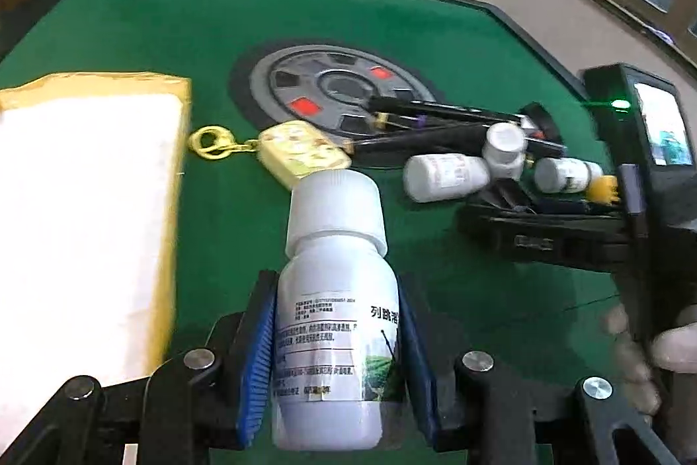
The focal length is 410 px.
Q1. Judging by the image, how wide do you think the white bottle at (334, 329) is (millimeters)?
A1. 31 millimeters

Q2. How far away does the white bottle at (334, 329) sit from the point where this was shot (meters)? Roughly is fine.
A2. 0.09 meters

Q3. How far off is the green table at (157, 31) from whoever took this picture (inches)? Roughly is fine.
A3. 17 inches

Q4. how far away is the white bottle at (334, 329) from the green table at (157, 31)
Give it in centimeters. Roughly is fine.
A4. 46 centimeters

